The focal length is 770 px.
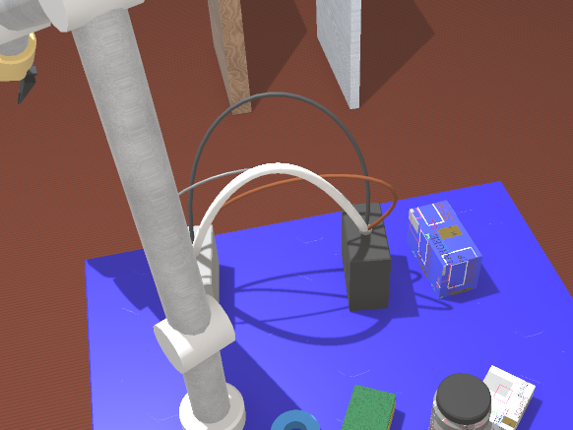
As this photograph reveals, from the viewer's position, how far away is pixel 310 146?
2.704 m

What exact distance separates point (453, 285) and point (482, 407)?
30.9 centimetres

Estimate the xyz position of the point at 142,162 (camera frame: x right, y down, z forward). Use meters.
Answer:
(-0.136, -0.049, 0.736)

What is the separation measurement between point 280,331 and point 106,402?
267 mm

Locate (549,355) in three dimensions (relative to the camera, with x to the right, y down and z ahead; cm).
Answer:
(38.4, 20.6, 110.5)

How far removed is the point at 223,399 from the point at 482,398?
330mm

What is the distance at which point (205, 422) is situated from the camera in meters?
1.019

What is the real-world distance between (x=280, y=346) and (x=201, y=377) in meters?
0.221

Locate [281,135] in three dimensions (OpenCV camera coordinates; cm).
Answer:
(-1.9, -28.4, 275.4)

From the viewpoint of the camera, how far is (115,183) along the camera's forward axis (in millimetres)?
2615

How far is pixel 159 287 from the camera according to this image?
850 mm

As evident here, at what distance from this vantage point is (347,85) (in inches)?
110.75

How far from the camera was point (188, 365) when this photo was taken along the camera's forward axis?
0.892 meters

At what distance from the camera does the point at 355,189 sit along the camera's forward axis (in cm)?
253.6

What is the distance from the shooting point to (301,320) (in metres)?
1.176

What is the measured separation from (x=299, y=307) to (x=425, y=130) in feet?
5.493

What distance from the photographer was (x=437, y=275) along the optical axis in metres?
1.169
